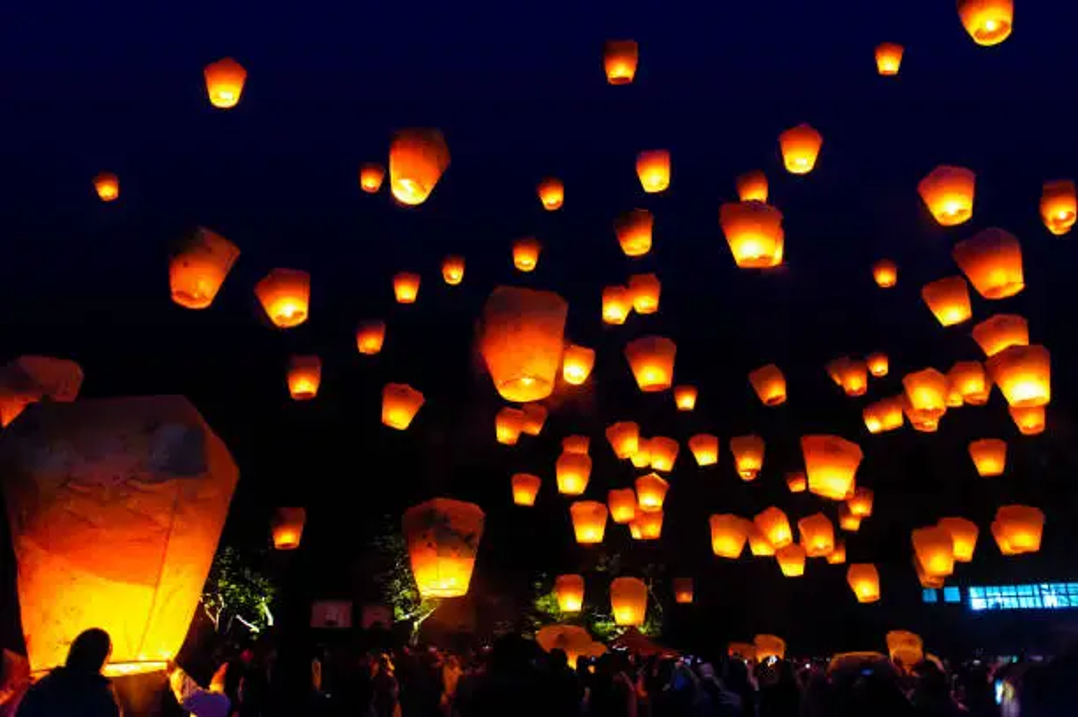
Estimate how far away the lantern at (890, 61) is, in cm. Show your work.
Edges: (888, 42), (888, 76)
Actual span: about 29.8 cm
Span in pixels = 76 - 42 = 34 px
Focal length: about 940 px
Distance from the camera = focal length * actual span / span in pixels = 940 * 29.8 / 34 = 823.9 cm
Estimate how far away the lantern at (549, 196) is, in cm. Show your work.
Edges: (550, 177), (550, 211)
Actual span: about 36.1 cm
Span in pixels = 211 - 177 = 34 px
Distance from the camera = focal length * actual span / span in pixels = 940 * 36.1 / 34 = 998.1 cm
